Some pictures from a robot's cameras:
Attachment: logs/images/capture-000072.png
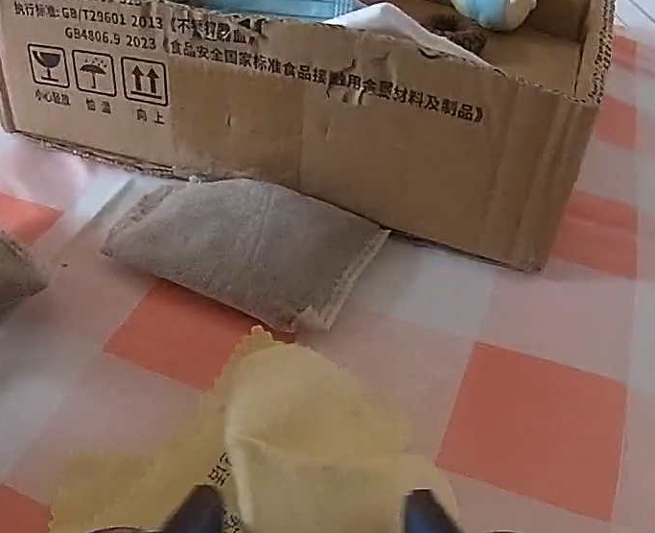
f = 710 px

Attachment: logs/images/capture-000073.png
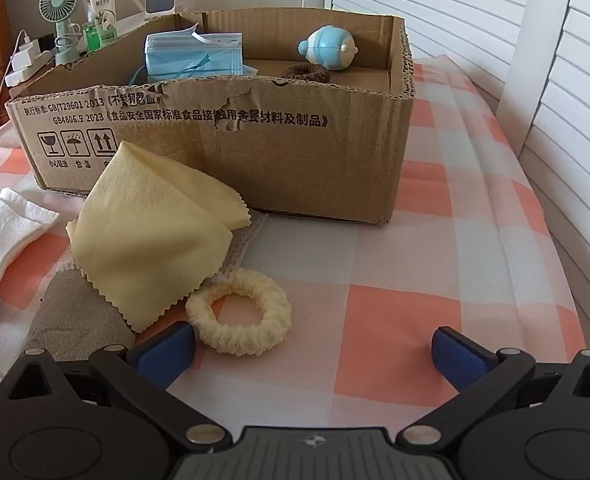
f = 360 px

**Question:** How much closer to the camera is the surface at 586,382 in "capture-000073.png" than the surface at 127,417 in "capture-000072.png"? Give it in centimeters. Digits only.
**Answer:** 14.1

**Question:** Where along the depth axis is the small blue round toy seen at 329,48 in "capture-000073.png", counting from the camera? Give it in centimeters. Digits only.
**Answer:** 31.1

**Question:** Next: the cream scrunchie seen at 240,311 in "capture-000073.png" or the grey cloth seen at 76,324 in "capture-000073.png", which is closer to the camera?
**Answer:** grey cloth

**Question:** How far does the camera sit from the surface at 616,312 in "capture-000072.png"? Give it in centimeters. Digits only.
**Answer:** 25.6

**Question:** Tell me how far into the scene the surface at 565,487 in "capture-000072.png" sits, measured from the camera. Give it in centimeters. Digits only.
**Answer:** 19.7

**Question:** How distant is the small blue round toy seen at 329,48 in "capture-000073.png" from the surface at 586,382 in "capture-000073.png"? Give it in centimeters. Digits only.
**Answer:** 33.0

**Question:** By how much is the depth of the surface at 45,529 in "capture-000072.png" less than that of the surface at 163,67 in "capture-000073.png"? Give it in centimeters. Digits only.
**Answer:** 9.5

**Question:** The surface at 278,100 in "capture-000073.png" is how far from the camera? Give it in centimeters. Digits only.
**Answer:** 15.3

